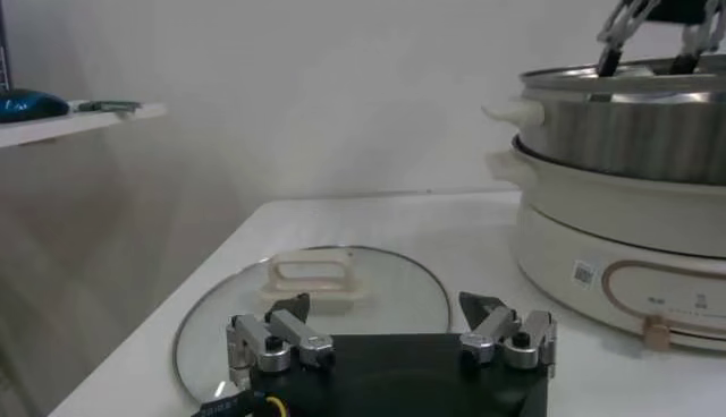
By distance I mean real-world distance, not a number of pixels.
From the spot at x=217, y=61, how far is the spot at x=422, y=44? Answer in a sentence.
Answer:
The straight-line distance between the spot at x=217, y=61 and the spot at x=422, y=44 is 369 mm.
is the spot at x=343, y=308 more distant from the lens than the spot at x=81, y=134
Yes or no?
Answer:
no
Is the spot at x=422, y=44 nearer than 900 mm to the camera or not? Yes or no?
Answer:
yes
Where along the depth axis is the spot at x=563, y=314, counting from the camera? Answer in a sentence.
Answer:
The distance from the camera to the spot at x=563, y=314 is 367 mm.
Measure the straight-line distance from the spot at x=287, y=257 to the spot at x=563, y=314. Answer in a sentence.
Answer:
The Euclidean distance from the spot at x=287, y=257 to the spot at x=563, y=314 measures 283 mm.
Looking at this photo, what's the depth of the spot at x=217, y=61? Answer in a sentence.
Answer:
In this image, the depth of the spot at x=217, y=61 is roughly 674 mm.
